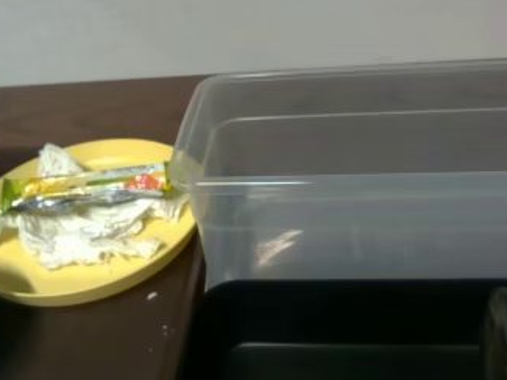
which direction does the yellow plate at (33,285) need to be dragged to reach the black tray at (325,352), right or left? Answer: right
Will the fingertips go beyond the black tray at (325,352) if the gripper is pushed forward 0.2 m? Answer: yes
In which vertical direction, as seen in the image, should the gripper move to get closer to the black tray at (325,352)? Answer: down
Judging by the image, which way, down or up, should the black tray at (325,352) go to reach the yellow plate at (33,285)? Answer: up
